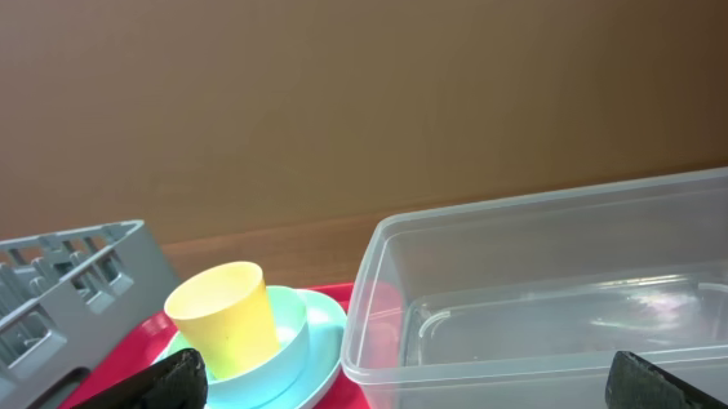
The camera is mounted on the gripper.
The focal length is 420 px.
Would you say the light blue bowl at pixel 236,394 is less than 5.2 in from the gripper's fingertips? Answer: Nope.
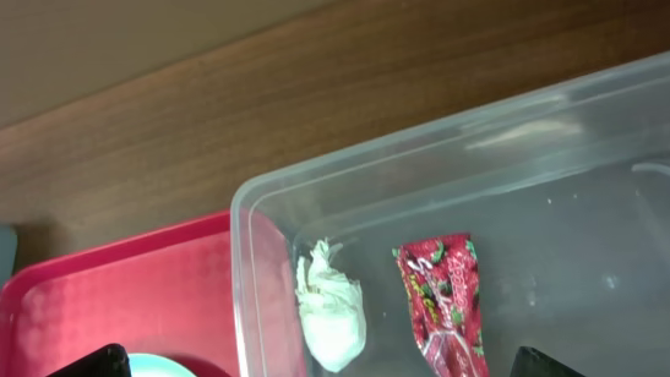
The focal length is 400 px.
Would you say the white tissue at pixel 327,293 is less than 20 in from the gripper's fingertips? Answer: Yep.
